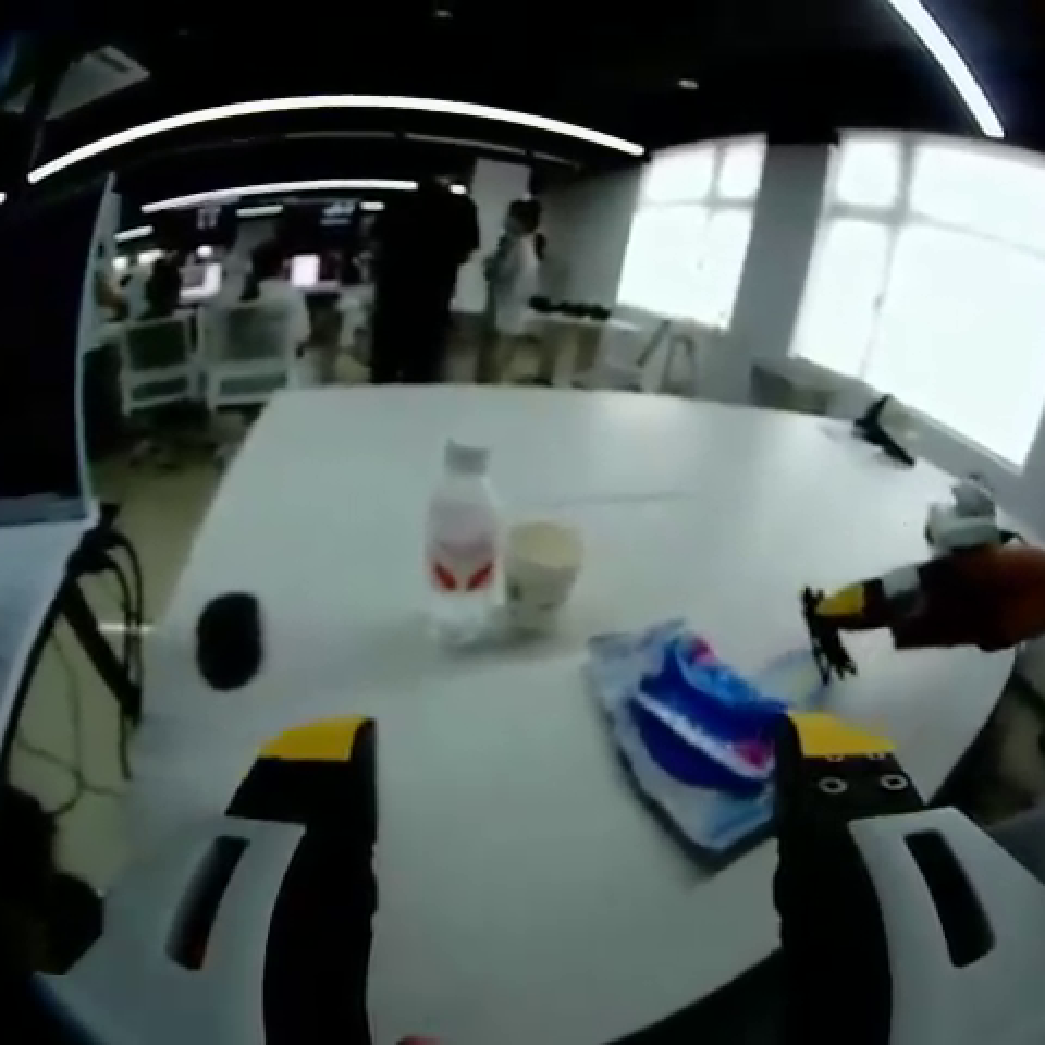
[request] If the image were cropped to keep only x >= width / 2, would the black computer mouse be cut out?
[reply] Yes.
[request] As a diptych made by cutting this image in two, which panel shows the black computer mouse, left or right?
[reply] Left.
